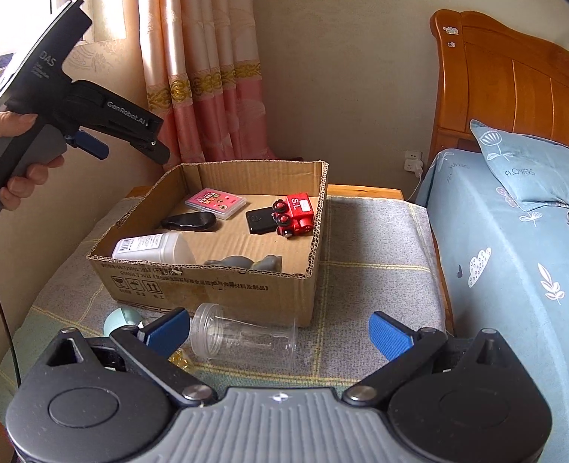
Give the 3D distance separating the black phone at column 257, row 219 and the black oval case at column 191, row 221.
around 3.8 inches
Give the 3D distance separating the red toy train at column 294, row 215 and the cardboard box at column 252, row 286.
around 5.4 inches
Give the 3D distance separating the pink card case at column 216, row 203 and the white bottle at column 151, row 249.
around 6.9 inches
